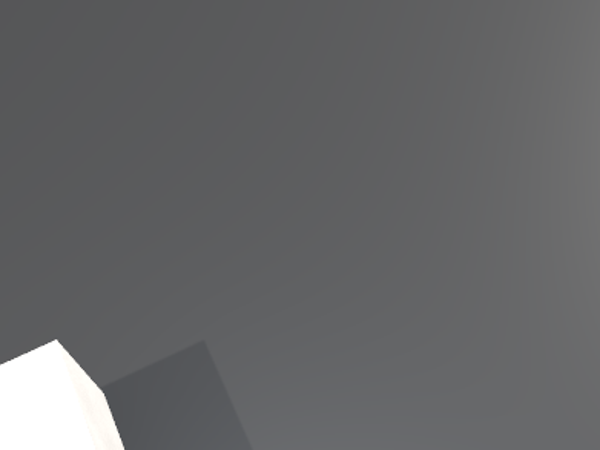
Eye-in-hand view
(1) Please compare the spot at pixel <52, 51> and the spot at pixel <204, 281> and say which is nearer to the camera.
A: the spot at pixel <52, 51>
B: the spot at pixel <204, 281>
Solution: B
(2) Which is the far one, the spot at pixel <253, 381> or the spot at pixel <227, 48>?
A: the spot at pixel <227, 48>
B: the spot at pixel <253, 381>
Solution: A
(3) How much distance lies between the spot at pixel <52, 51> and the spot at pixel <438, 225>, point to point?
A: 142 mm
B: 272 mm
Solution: A
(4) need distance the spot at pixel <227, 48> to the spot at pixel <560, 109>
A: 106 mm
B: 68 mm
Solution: A
